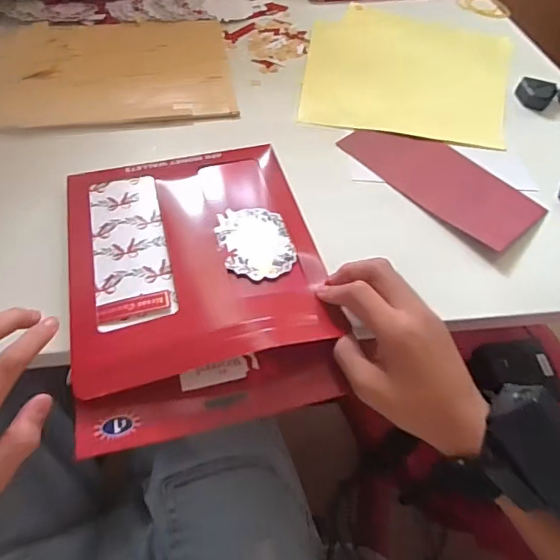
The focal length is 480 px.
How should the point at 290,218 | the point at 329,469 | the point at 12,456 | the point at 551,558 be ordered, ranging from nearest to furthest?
the point at 12,456 → the point at 551,558 → the point at 290,218 → the point at 329,469

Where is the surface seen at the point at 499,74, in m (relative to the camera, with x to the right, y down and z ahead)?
(0.260, -0.252, 0.569)

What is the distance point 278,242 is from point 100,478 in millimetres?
261

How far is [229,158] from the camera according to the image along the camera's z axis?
0.441 metres

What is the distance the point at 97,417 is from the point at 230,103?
34.0 cm

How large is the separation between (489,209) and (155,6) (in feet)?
1.565

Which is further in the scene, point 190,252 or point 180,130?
point 180,130

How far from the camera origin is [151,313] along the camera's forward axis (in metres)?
0.346

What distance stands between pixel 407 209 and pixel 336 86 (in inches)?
7.50

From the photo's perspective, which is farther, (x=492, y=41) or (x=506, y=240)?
(x=492, y=41)

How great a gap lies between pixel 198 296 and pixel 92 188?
148 millimetres

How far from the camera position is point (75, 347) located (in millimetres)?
331

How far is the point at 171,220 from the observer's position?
391 mm

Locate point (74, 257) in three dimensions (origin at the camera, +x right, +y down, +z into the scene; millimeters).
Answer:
(-165, -20, 369)

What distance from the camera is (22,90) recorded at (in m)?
0.466

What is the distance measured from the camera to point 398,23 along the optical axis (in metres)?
0.625

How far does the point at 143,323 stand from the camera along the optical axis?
344 mm

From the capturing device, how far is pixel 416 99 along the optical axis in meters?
0.539

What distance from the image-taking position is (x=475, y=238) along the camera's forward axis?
42.8 centimetres

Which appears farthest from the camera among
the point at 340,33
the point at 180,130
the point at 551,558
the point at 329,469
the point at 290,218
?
the point at 329,469

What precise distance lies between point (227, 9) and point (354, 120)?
0.879 feet

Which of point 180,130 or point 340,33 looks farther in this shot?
point 340,33

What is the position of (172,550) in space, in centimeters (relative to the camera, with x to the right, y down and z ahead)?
(-8.6, 19.7, 40.8)
